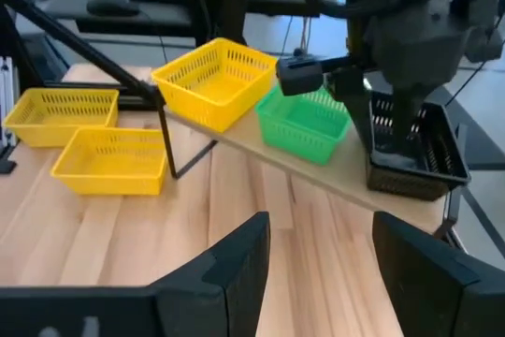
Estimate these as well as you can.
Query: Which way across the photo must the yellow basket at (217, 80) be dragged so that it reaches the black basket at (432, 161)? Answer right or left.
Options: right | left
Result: right
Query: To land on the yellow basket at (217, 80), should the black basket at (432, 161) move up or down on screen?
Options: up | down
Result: up
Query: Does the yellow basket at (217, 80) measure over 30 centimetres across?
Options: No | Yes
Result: No
